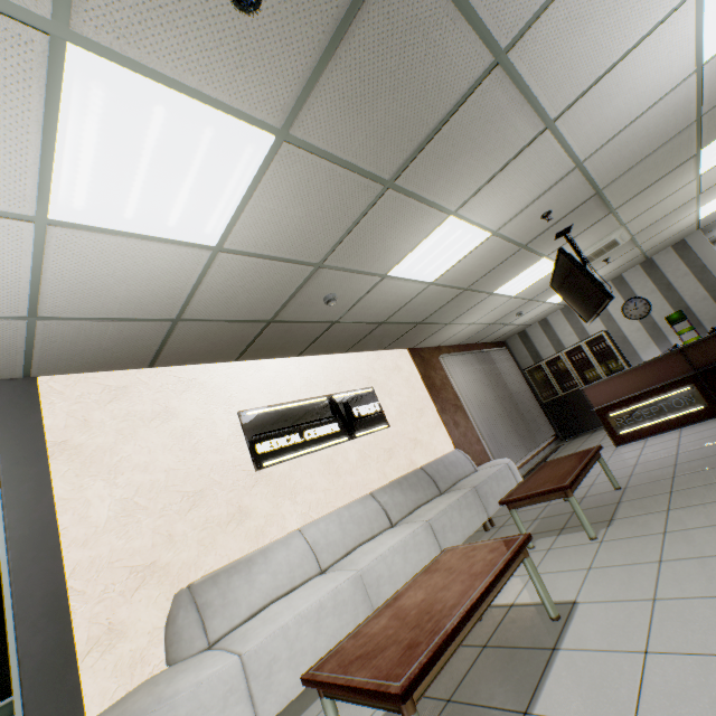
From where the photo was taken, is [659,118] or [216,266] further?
[659,118]

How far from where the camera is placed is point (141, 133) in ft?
5.83

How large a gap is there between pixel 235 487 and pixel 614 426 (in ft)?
21.6

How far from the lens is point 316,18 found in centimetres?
163

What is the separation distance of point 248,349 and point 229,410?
0.77 meters

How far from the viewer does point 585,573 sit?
9.39 feet

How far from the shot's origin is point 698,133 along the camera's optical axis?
4.05m

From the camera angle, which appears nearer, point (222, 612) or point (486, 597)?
point (486, 597)

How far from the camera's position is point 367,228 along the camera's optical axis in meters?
3.21

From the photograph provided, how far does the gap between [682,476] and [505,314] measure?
482 centimetres

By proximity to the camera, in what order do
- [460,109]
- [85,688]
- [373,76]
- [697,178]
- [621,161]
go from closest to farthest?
1. [373,76]
2. [460,109]
3. [85,688]
4. [621,161]
5. [697,178]

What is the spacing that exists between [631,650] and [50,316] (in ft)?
13.9

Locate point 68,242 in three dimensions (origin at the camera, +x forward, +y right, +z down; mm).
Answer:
(2160, -1745, -699)

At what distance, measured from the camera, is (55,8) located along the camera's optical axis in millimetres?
1302

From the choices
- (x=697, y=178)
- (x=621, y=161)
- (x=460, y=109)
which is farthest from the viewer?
(x=697, y=178)

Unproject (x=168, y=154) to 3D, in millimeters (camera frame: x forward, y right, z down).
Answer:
(1923, -1019, -1091)

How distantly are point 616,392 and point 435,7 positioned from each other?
6.81m

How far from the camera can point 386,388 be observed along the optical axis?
642cm

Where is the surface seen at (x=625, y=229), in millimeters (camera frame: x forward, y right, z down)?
(6070, 4543, -2172)

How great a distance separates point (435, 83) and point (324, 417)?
3.91m

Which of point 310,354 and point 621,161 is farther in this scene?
point 310,354

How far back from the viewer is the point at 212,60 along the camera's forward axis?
1.62 meters

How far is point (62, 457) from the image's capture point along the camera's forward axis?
3125mm
